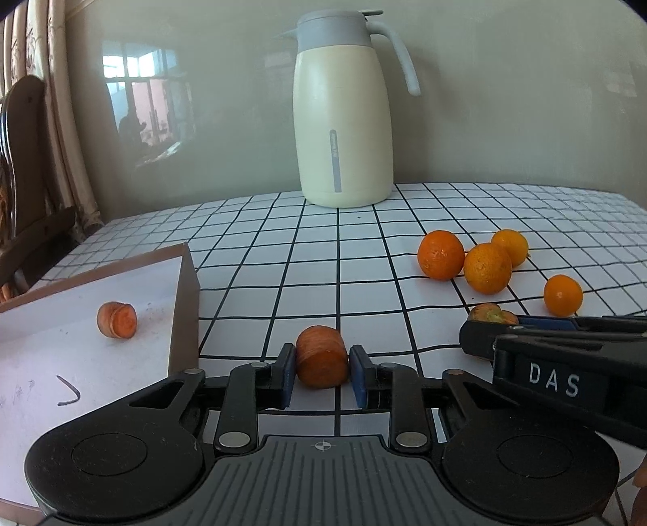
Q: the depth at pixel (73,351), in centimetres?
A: 18.9 cm
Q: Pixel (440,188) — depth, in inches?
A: 17.3 in
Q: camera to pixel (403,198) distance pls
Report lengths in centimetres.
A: 40.8 cm
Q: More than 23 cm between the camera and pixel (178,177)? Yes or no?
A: yes
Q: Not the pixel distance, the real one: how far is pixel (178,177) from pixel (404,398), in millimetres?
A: 575 mm
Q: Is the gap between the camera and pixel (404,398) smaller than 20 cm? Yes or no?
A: yes
